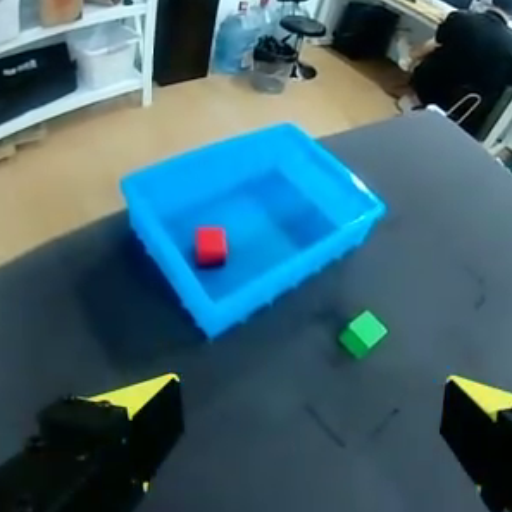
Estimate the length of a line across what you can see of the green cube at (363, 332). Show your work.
Physical span: about 4.2 cm
Endpoints: (347, 349), (378, 319)
Apparent span = sqrt((378 - 347)^2 + (349 - 319)^2) = 43 px
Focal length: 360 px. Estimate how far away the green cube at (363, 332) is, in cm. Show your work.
Depth = focal length * physical span / apparent span = 360 * 4.2 / 43 = 35.2 cm
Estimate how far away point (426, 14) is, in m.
1.886
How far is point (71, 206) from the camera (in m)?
1.166
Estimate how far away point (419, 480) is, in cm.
28.0
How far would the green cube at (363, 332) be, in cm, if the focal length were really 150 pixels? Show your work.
Depth = focal length * physical span / apparent span = 150 * 4.2 / 43 = 14.7 cm
